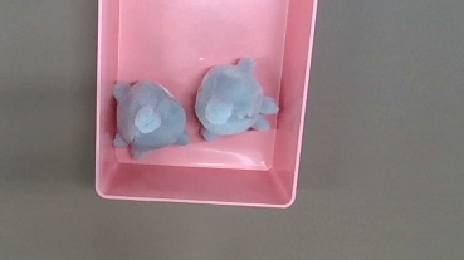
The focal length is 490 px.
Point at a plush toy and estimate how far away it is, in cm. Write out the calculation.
Location: (230, 102)
Endpoints: (226, 64), (242, 131)
Apparent span = sqrt((242 - 226)^2 + (131 - 64)^2) = 69 px
Actual span: about 8.6 cm
Depth = focal length * actual span / apparent span = 490 * 8.6 / 69 = 61.1 cm
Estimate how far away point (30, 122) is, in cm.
67.3
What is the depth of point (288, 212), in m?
0.697
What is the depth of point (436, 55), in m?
0.640
